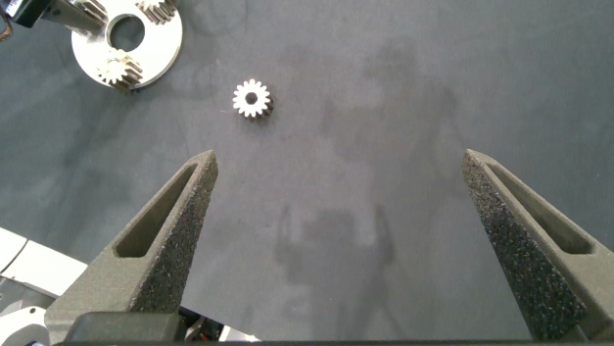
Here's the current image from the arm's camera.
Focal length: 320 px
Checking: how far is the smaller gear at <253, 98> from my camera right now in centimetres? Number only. 36.7
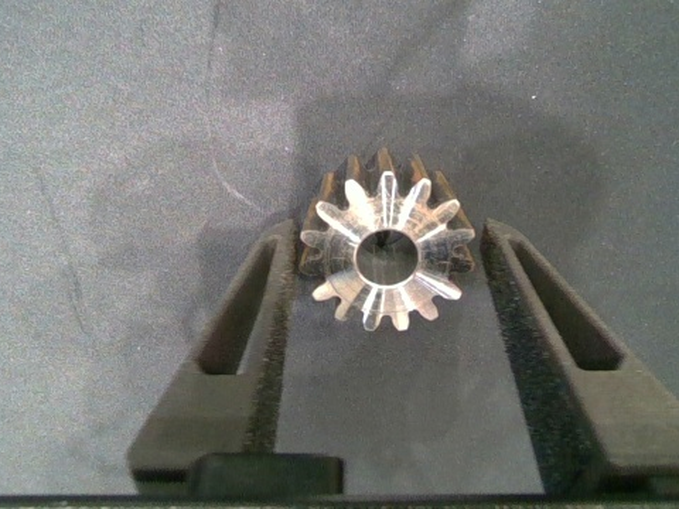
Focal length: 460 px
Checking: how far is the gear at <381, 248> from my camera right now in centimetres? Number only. 11.3
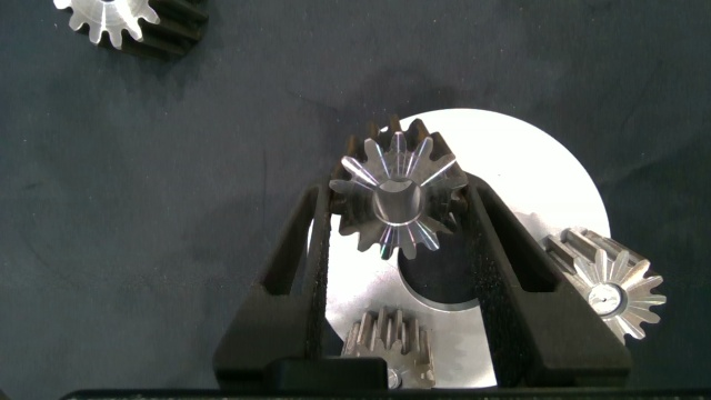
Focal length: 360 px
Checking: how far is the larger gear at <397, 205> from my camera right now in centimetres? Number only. 10.4
